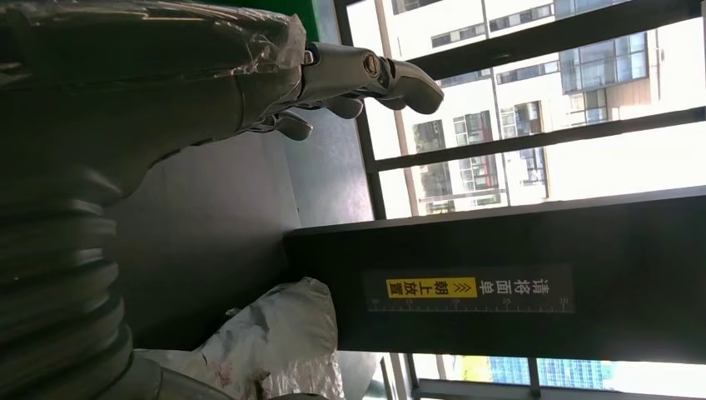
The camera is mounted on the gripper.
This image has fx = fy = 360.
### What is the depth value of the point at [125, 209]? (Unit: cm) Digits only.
24.8

